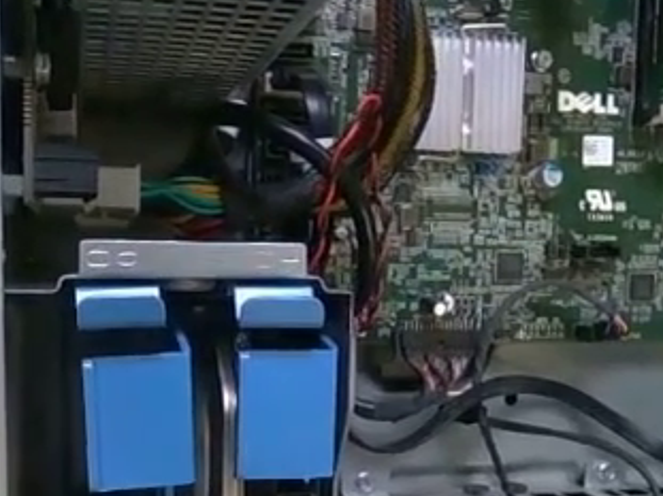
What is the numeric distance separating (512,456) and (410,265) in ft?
0.306

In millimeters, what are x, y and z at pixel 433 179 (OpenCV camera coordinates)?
(37, -24, 323)

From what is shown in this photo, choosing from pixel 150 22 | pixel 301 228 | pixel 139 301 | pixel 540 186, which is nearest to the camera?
pixel 139 301

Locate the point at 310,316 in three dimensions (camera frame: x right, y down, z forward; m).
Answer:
(-0.004, 0.013, 0.162)

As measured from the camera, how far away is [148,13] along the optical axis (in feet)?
0.615

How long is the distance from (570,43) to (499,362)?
0.125 metres

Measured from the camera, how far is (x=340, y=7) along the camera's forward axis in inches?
12.35

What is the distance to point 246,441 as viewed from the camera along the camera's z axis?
0.512 ft

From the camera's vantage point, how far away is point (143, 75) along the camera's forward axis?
0.242m

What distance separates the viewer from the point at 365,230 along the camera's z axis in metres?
0.237

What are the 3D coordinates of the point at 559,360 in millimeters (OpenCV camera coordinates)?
(92, 47, 351)

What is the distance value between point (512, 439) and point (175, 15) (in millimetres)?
229

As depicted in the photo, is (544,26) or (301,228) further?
(544,26)

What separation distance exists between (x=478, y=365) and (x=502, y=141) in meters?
0.083

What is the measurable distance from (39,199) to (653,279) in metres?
0.264

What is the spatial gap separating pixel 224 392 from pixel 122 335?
0.93 inches

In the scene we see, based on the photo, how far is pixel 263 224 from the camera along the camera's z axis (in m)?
0.255

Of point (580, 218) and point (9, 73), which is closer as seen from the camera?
point (9, 73)

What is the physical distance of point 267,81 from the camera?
0.300m

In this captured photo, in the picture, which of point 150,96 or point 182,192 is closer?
point 182,192

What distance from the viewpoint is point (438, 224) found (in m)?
0.324

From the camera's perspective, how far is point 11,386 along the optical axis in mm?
148

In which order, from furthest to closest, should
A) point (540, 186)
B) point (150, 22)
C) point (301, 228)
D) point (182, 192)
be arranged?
point (540, 186)
point (301, 228)
point (182, 192)
point (150, 22)
